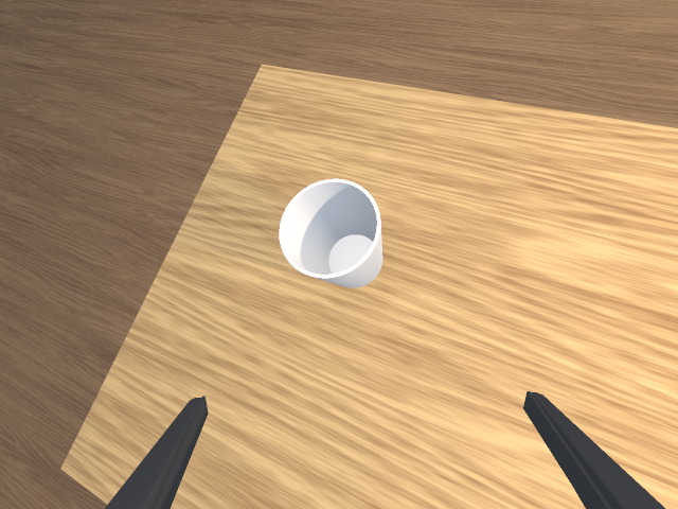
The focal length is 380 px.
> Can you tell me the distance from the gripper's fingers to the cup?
Something like 29.0 centimetres.
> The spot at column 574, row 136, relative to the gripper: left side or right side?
Right!
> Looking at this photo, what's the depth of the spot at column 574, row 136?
Roughly 38.1 centimetres from the viewpoint.
